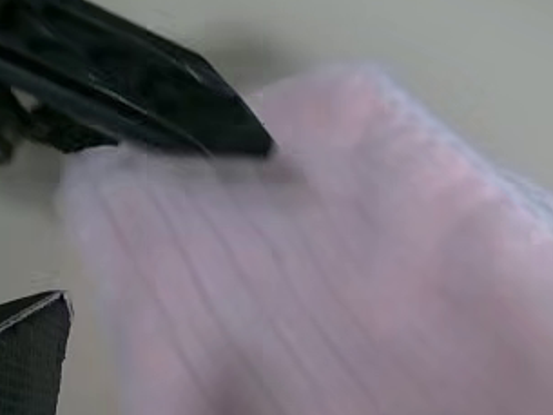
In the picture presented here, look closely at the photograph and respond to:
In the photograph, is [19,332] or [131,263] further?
[131,263]

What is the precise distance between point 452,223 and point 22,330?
6.65 inches

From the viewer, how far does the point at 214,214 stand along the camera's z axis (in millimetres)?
228

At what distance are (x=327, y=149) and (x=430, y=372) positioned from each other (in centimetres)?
9.6

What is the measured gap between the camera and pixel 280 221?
0.228 metres

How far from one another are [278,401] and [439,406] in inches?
1.61

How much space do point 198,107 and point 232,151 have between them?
18 mm

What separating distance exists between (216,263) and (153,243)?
0.84 inches

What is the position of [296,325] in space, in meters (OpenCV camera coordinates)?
(0.006, 0.033, 0.199)

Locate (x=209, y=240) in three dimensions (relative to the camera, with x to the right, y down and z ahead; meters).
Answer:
(-0.021, 0.010, 0.220)

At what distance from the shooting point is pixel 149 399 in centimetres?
18.0

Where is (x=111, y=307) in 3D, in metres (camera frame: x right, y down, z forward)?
(-0.047, 0.029, 0.202)

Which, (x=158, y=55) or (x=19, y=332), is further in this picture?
(x=158, y=55)

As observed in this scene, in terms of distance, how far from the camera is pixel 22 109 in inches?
8.94

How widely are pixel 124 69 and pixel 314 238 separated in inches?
2.98

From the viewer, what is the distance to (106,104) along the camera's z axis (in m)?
0.210

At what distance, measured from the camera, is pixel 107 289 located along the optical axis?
0.678 ft

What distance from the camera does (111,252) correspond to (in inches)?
8.52

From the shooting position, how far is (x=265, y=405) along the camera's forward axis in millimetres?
179

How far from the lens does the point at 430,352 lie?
0.192 m
